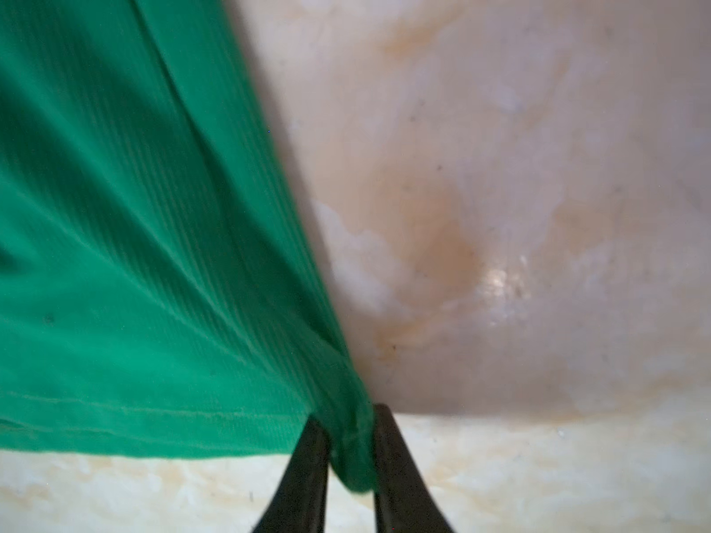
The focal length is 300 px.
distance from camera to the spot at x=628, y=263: 7.5cm
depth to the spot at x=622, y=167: 6.8cm
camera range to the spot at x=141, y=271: 8.3cm
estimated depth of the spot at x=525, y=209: 7.4cm
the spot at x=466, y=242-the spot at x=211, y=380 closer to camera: The spot at x=466, y=242
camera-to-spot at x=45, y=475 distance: 15.0cm
